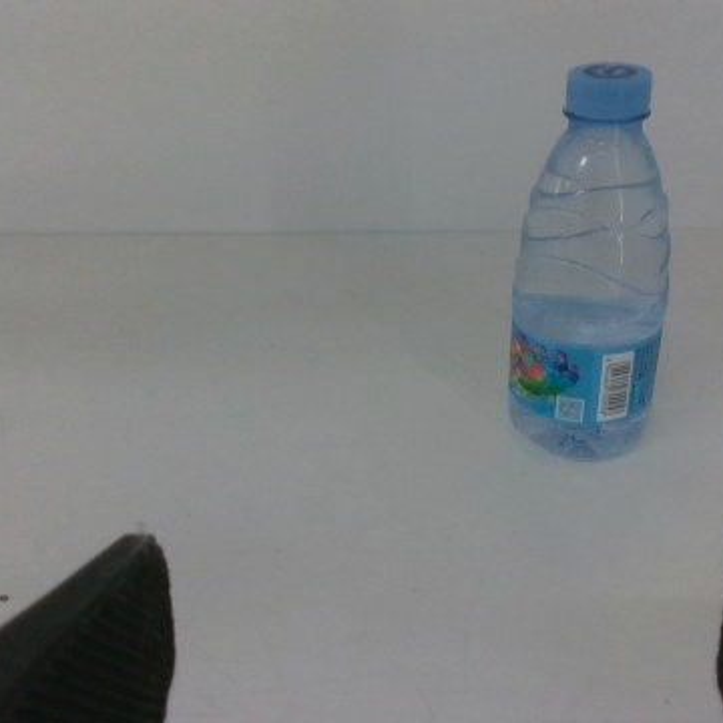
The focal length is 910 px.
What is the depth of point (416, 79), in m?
0.571
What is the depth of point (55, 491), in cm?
39.4
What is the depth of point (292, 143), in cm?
59.6
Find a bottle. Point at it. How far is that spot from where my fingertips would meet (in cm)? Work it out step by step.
Where the fingertips would meet: at (442, 611), depth ≈ 11.9 cm
Bottle: at (589, 290), depth ≈ 35.9 cm
Ahead = object depth − fingertip depth = 35.9 − 11.9 = 24.0 cm
Right of the fingertips ≈ 7.3 cm
Down from the fingertips ≈ -6.3 cm
Total distance = √(ahead² + right² + down²) = √(24.0² + 7.3² + (-6.3)²) = 25.9 cm
